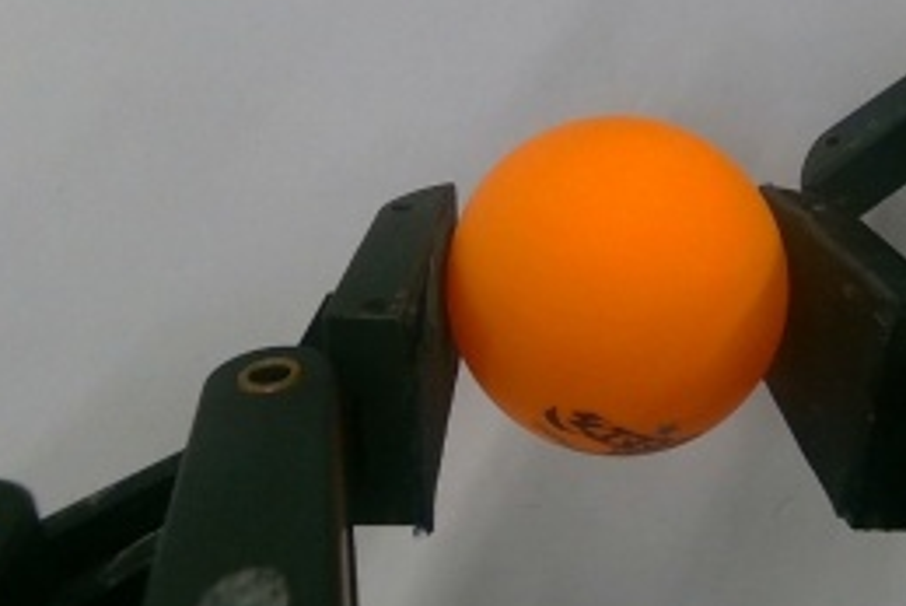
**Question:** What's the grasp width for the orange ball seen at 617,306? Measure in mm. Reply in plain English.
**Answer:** Side to side, the width of the orange ball seen at 617,306 is about 34 mm.

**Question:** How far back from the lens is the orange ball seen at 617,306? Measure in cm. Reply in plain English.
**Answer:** In camera coordinates, the orange ball seen at 617,306 has a depth of 6.8 cm.

